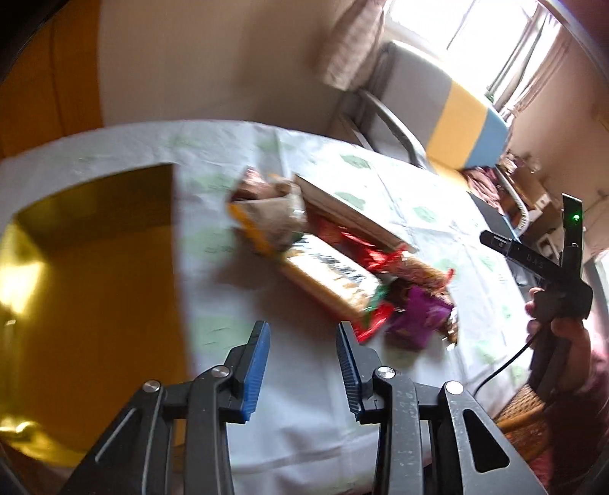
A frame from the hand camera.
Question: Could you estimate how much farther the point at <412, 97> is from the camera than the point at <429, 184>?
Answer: Roughly 9.4 inches.

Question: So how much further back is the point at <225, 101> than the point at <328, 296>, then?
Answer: Roughly 28.6 inches.

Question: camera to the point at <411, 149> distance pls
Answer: Roughly 26.7 inches.

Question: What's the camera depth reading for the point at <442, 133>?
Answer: Roughly 37.0 inches.

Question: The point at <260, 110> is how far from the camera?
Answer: Roughly 40.6 inches.

